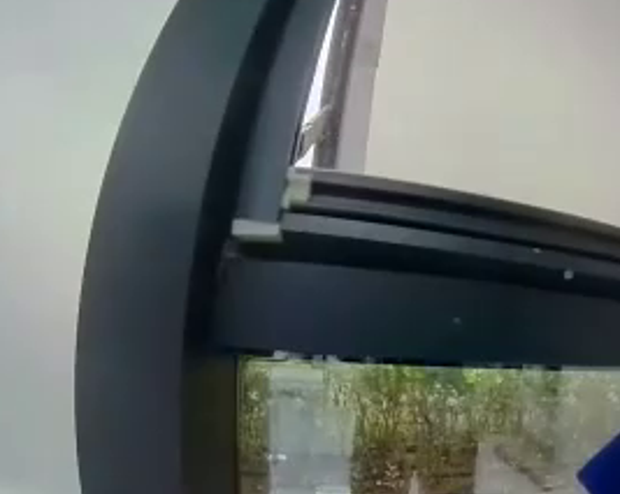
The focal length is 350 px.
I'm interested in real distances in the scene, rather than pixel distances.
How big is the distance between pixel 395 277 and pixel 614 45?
717 mm

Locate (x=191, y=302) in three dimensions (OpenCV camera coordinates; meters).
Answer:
(-0.075, 0.032, 0.231)

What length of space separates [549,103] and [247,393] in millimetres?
637

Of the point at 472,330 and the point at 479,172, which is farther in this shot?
the point at 479,172

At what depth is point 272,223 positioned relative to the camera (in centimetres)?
25.5

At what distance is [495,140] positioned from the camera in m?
0.524

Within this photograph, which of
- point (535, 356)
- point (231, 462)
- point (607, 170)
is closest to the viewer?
point (535, 356)

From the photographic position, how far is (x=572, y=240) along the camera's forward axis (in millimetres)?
234

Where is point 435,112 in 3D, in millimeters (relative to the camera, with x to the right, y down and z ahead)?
(185, -224, 543)

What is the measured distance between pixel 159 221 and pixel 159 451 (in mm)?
140

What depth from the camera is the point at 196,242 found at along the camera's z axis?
0.773 feet

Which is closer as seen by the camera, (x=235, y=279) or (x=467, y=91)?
(x=235, y=279)

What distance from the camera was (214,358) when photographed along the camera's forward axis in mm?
263

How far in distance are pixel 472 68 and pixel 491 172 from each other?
184 millimetres

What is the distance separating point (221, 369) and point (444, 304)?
179mm

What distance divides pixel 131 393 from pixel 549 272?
1.001ft

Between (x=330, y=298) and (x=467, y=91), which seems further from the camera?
(x=467, y=91)

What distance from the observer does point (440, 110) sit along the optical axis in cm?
54.2

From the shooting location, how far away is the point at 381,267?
255mm

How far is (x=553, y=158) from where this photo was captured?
1.663 feet

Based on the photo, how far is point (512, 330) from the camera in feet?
0.769

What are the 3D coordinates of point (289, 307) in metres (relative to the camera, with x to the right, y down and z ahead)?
(-0.015, 0.042, 0.255)

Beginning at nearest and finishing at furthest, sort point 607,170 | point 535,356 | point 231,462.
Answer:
point 535,356
point 231,462
point 607,170
